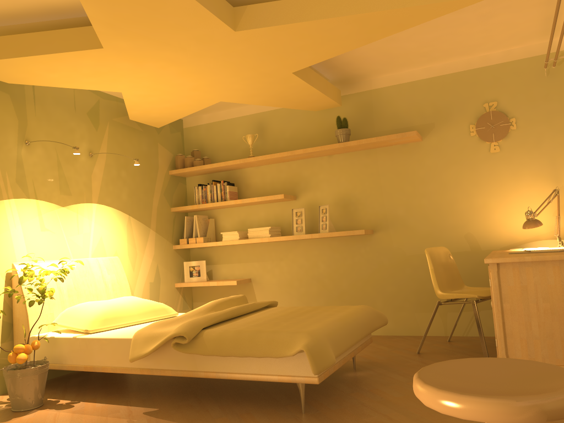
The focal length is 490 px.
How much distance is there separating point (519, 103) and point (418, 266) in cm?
162

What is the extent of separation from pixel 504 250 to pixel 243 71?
2.49 metres

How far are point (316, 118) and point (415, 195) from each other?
1242mm

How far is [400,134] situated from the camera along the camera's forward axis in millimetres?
4199

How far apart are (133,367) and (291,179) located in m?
2.57

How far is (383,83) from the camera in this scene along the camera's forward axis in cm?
459

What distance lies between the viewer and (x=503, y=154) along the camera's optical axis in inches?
162

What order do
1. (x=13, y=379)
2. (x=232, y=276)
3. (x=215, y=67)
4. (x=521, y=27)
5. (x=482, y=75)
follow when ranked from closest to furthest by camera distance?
(x=13, y=379) → (x=215, y=67) → (x=521, y=27) → (x=482, y=75) → (x=232, y=276)

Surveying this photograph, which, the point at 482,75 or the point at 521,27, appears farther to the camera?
the point at 482,75

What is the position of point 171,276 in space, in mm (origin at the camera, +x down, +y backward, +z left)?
(682, -5104, 1154)

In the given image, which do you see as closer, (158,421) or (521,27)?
(158,421)

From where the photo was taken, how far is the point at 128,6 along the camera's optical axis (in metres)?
2.52

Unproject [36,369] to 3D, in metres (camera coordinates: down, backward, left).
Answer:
(0.95, -2.94, 1.48)

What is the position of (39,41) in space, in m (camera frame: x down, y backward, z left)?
(-1.05, -3.03, 1.50)

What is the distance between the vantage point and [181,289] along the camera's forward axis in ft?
17.2

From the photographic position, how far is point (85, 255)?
4102 mm

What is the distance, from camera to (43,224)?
3.76 m

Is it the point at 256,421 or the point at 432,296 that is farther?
the point at 432,296

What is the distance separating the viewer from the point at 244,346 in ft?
8.44

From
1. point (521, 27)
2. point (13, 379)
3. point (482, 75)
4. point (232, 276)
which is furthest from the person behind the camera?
point (232, 276)

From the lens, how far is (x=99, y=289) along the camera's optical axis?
3.99 metres

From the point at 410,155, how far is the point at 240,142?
179 cm

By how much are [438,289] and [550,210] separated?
4.02ft
